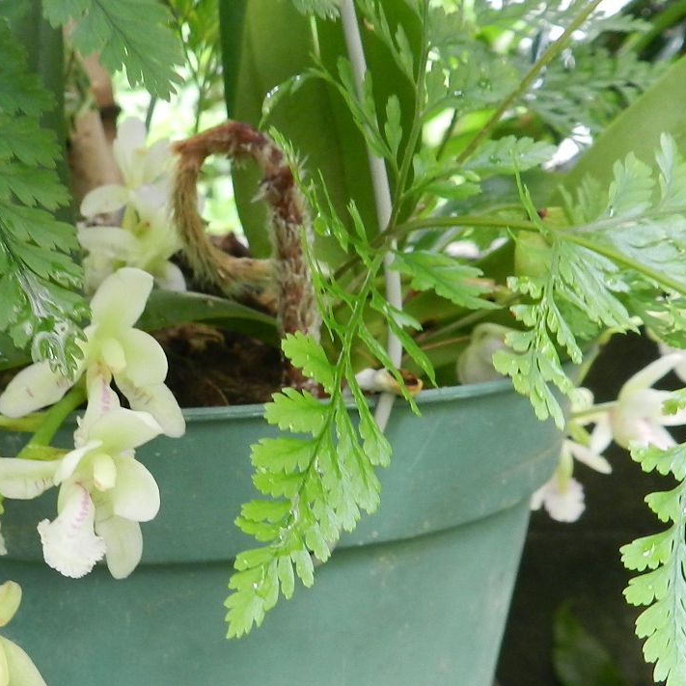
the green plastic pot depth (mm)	232
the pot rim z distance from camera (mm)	215
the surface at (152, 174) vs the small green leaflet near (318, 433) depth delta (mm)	85
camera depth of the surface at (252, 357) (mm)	282
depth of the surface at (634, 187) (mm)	214
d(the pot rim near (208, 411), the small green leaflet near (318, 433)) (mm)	26
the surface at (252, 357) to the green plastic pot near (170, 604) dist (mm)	73
